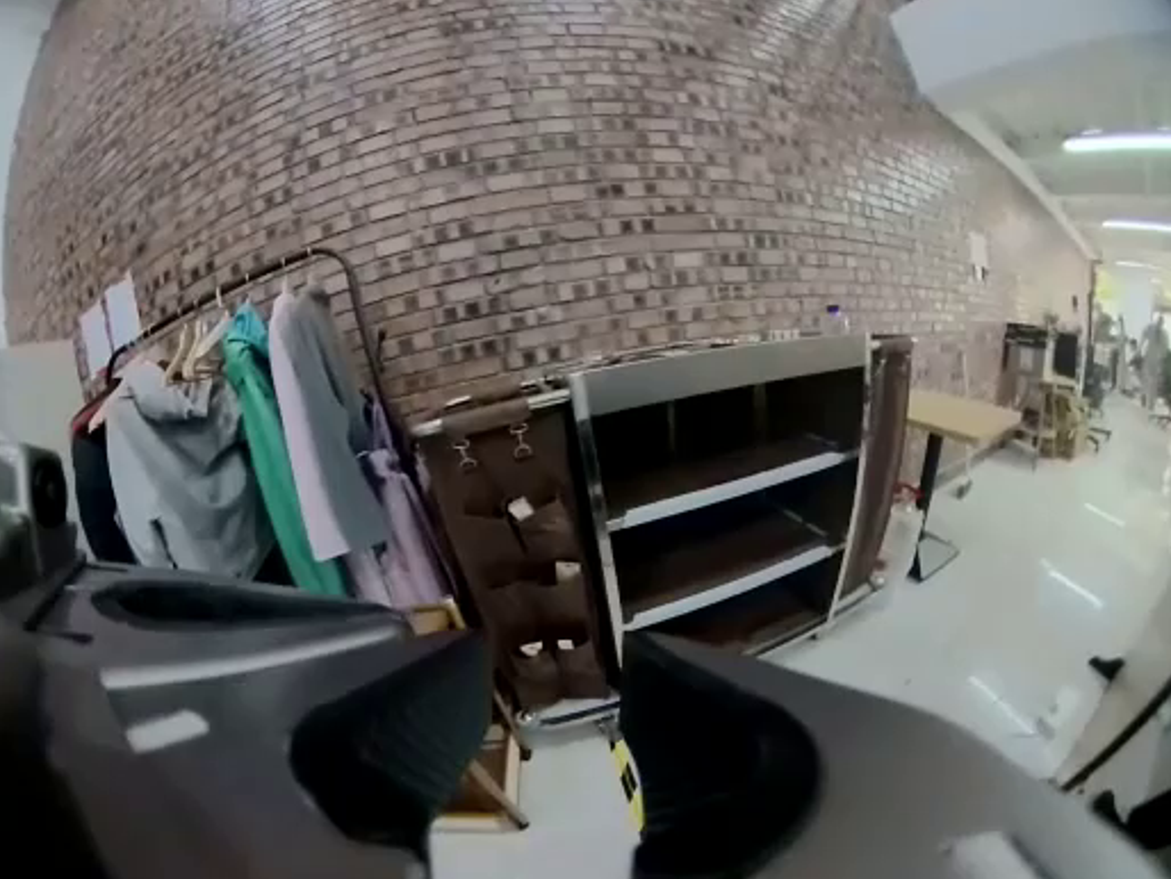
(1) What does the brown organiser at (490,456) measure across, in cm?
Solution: 26.9 centimetres.
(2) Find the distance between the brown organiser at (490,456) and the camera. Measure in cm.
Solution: 63.7 centimetres.
